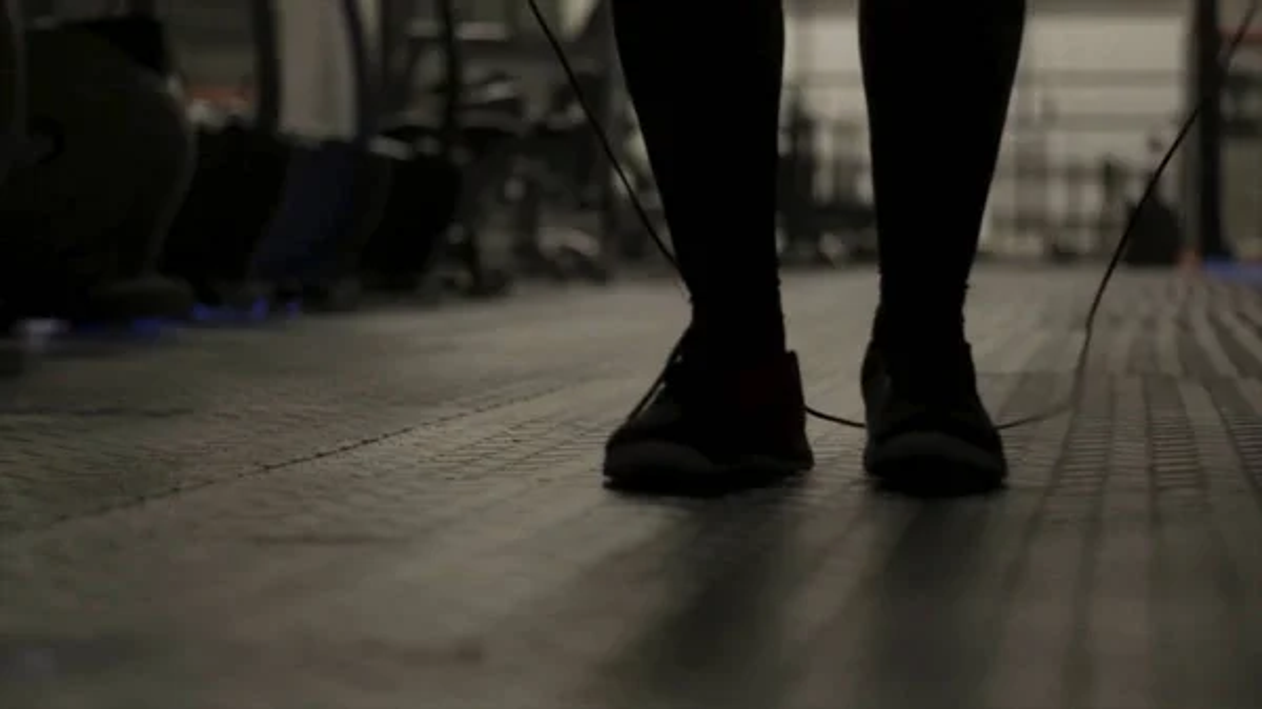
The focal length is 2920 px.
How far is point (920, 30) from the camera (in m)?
2.160
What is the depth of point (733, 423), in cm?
220.8
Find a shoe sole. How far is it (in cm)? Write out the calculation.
Pixel: (690, 470)
Edges: (604, 468), (810, 468)
Size in the image = 810 - 604 = 206 px
True size ≈ 15.5 cm
Distance from the camera = focal length * true size / size in the image = 2920 * 15.5 / 206 = 219.7 cm
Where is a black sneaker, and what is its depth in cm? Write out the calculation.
Pixel: (714, 430)
Edges: (606, 457), (804, 404)
Size in the image = sqrt((804 - 606)^2 + (457 - 404)^2) = 205 px
True size ≈ 15.5 cm
Distance from the camera = focal length * true size / size in the image = 2920 * 15.5 / 205 = 220.8 cm
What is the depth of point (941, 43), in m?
2.162
